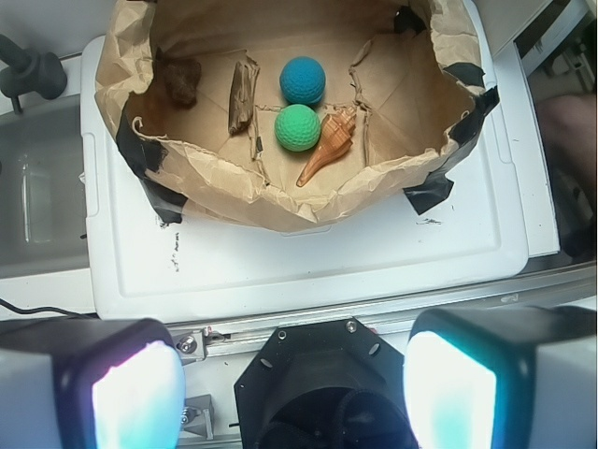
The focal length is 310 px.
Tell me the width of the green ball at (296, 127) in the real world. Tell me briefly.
The green ball at (296, 127): about 4.0 centimetres.
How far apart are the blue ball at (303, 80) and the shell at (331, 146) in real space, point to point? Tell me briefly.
~6.0 centimetres
